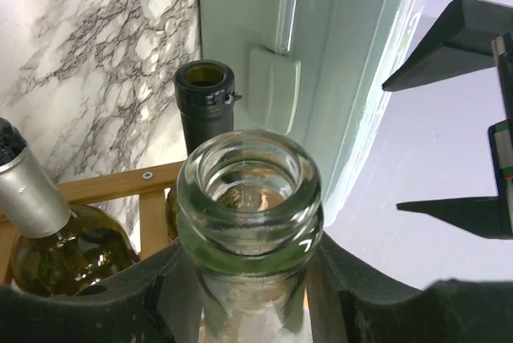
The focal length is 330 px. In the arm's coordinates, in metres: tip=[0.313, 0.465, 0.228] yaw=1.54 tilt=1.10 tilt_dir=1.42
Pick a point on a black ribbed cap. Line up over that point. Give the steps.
Black ribbed cap: pixel (12, 143)
Spot straight below the gripper: left of the image
Error right in the image ≈ -0.020 m (as if seen from straight overhead; perspective puts the point's pixel right of the landing spot)
Error up in the image ≈ 0.015 m
Image right, in the arm's axes = (cos(yaw), sin(yaw)) = (cos(1.54), sin(1.54)) = (0.031, 1.000)
Image up, in the arm's axes = (-sin(yaw), cos(yaw)) = (-1.000, 0.031)
Move = error right * image right + error up * image up = -0.020 * (0.031, 1.000) + 0.015 * (-1.000, 0.031) = (-0.016, -0.020) m
Target = tip + move = (0.313, 0.465) + (-0.016, -0.020) = (0.297, 0.445) m
Length of the move = sqrt((-0.016)^2 + (-0.020)^2) = 0.026 m
Lined up before moving (within 0.02 m)? 0.026 >= 0.02, so no
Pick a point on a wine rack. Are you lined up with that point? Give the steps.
Wine rack: pixel (147, 183)
Spot straight below the gripper: left of the image
Error right in the image ≈ 0.026 m
Error up in the image ≈ -0.077 m
Image right, in the arm's axes = (cos(yaw), sin(yaw)) = (cos(1.54), sin(1.54)) = (0.031, 1.000)
Image up, in the arm's axes = (-sin(yaw), cos(yaw)) = (-1.000, 0.031)
Move = error right * image right + error up * image up = 0.026 * (0.031, 1.000) + (-0.077) * (-1.000, 0.031) = (0.078, 0.024) m
Target = tip + move = (0.313, 0.465) + (0.078, 0.024) = (0.391, 0.489) m
Length of the move = sqrt(0.078^2 + 0.024^2) = 0.082 m
Lined up (within 0.02 m)? 0.082 >= 0.02, so no
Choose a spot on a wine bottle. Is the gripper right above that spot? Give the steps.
Wine bottle: pixel (205, 95)
Spot straight below the gripper: left of the image
Error right in the image ≈ 0.035 m
Error up in the image ≈ 0.031 m
Image right, in the arm's axes = (cos(yaw), sin(yaw)) = (cos(1.54), sin(1.54)) = (0.031, 1.000)
Image up, in the arm's axes = (-sin(yaw), cos(yaw)) = (-1.000, 0.031)
Move = error right * image right + error up * image up = 0.035 * (0.031, 1.000) + 0.031 * (-1.000, 0.031) = (-0.030, 0.036) m
Target = tip + move = (0.313, 0.465) + (-0.030, 0.036) = (0.283, 0.501) m
Length of the move = sqrt((-0.030)^2 + 0.036^2) = 0.047 m
Lined up (within 0.02 m)? 0.047 >= 0.02, so no
